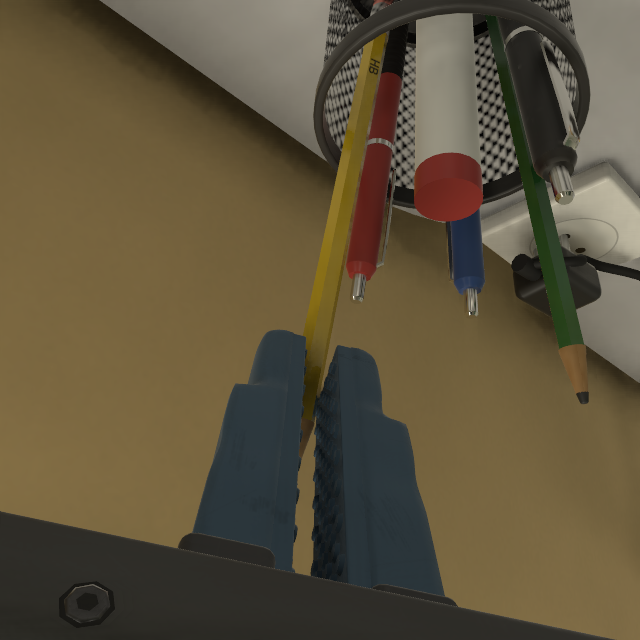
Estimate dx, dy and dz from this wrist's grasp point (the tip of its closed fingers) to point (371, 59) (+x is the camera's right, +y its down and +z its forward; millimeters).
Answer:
(19, -99, 46)

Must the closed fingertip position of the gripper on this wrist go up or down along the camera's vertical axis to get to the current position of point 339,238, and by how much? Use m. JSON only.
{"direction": "up", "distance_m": 0.036}

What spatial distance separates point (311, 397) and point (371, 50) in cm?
12.0

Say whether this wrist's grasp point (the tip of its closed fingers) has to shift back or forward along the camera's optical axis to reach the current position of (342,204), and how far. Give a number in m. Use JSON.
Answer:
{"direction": "forward", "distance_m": 0.022}

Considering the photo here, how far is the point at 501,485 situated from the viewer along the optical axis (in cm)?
39.7

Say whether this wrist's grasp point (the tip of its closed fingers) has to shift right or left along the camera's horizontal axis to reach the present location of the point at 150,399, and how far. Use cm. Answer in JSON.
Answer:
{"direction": "left", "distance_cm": 6.6}

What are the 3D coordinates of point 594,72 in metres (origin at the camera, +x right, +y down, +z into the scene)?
(0.126, -0.114, 0.278)

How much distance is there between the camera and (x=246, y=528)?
0.276 feet

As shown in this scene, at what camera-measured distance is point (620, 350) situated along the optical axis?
52.2 centimetres

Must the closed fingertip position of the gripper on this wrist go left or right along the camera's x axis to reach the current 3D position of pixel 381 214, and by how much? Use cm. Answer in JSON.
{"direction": "right", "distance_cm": 2.2}

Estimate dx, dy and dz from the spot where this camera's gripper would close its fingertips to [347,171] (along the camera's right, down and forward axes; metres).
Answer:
(0.010, -0.057, 0.027)

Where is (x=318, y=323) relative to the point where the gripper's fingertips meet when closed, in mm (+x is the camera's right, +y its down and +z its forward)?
(2, -13, 6)

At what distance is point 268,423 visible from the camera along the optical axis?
0.355 ft

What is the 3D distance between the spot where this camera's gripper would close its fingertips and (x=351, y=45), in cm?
8.9

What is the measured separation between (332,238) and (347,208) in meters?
0.011

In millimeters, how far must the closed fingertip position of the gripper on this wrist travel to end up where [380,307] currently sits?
217

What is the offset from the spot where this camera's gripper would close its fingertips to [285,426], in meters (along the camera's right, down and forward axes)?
(-0.004, 0.006, -0.042)

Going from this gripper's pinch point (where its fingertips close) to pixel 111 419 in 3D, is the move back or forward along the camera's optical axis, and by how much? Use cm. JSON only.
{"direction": "forward", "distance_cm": 7.8}

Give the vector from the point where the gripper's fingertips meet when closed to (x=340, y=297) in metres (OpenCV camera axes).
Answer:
(0.014, -0.026, 0.190)
